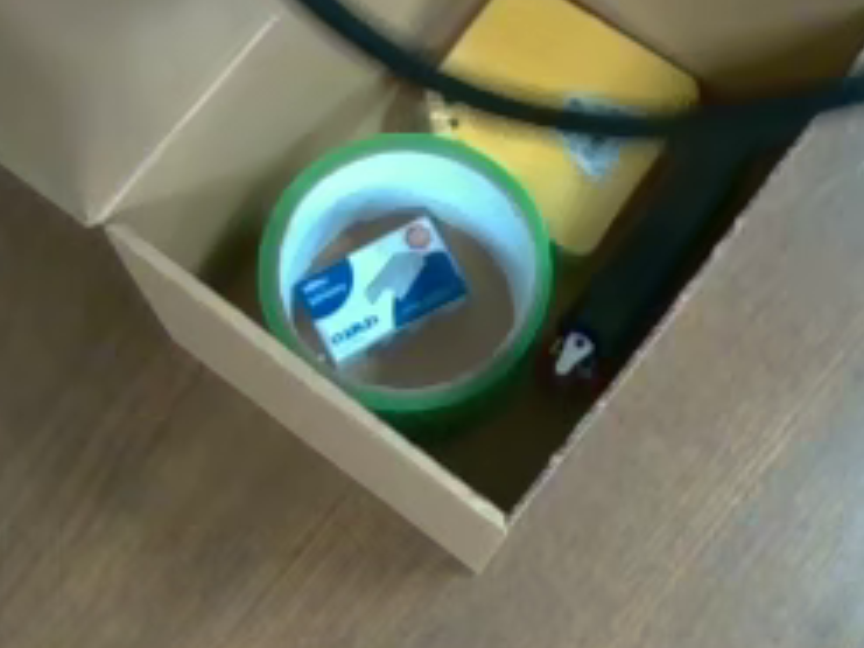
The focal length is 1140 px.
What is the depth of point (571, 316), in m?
0.38
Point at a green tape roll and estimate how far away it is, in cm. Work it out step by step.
Pixel: (400, 169)
Edges: (295, 183), (525, 355)
Size in the image = √((525 − 295)² + (355 − 183)²) = 287 px
True size ≈ 8.9 cm
Distance = focal length × true size ÷ size in the image = 1140 × 8.9 ÷ 287 = 35.4 cm
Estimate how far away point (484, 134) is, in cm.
39.1
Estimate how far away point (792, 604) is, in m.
0.38
